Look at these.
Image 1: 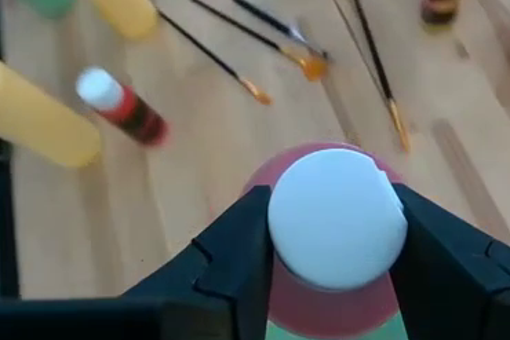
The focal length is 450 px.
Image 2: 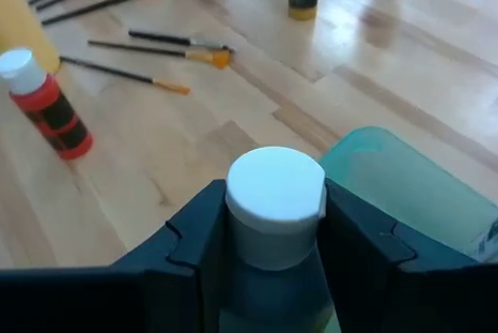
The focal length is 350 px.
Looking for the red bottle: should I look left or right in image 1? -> left
